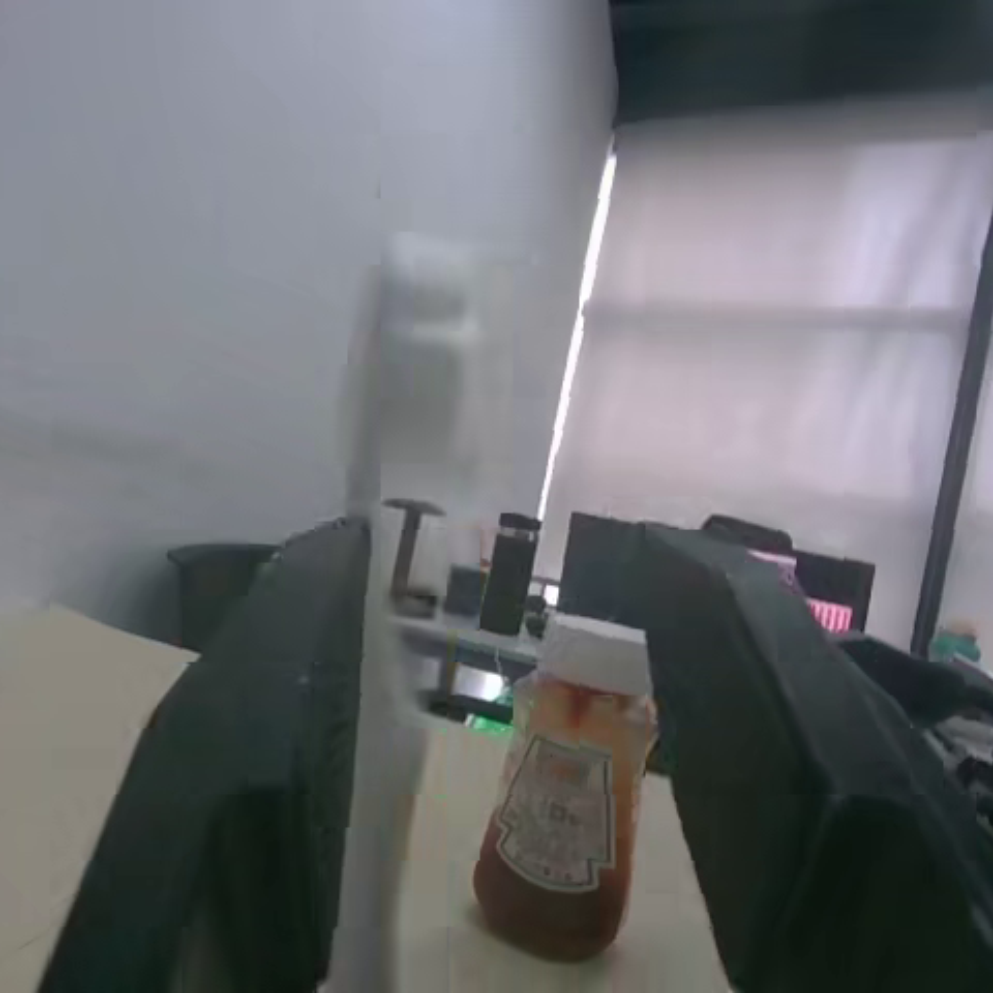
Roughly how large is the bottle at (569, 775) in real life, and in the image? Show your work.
Actual size ≈ 15.7 cm
Edge pixels: (539, 954), (595, 622)
Apparent size = √((595 - 539)² + (954 - 622)²) = 337 px
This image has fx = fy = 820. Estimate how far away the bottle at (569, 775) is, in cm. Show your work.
Depth = focal length × actual size / apparent size = 820 × 15.7 / 337 = 38.2 cm
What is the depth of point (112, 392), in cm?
93.5
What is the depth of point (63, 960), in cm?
5.4
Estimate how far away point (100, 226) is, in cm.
89.0
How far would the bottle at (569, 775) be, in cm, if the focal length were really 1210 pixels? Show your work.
Depth = focal length × actual size / apparent size = 1210 × 15.7 / 337 = 56.4 cm
